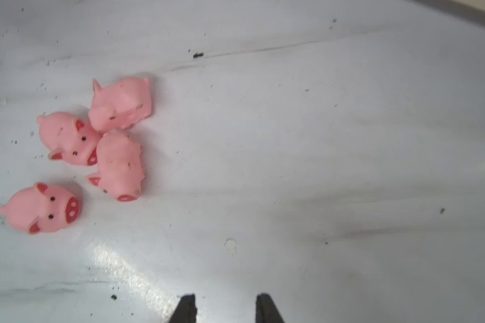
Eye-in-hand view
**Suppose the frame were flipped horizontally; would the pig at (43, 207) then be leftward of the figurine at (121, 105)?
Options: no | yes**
no

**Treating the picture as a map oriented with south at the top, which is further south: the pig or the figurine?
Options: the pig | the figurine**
the figurine

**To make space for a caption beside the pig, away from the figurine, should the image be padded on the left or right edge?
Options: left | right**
left

